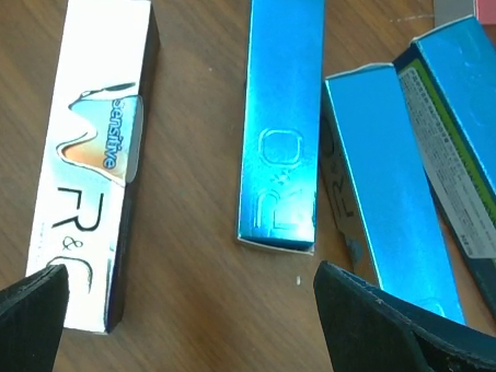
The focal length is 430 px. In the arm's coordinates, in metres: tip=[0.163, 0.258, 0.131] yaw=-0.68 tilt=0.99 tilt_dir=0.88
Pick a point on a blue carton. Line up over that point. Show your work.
Blue carton: pixel (387, 219)
Going straight down, the gripper lands at: (190, 272)
Error right in the picture: about 0.104 m
Error up in the picture: about 0.027 m
Picture right, in the arm's axes = (cos(yaw), sin(yaw)) = (cos(-0.68), sin(-0.68)) = (0.778, -0.629)
Picture up, in the arm's axes = (-sin(yaw), cos(yaw)) = (0.629, 0.778)
Move = error right * picture right + error up * picture up = 0.104 * (0.778, -0.629) + 0.027 * (0.629, 0.778) = (0.098, -0.044) m
Target = tip + move = (0.163, 0.258) + (0.098, -0.044) = (0.261, 0.214) m
Distance to move = sqrt(0.098^2 + (-0.044)^2) = 0.107 m
Lined up before moving (within 0.02 m)? 0.107 >= 0.02, so no
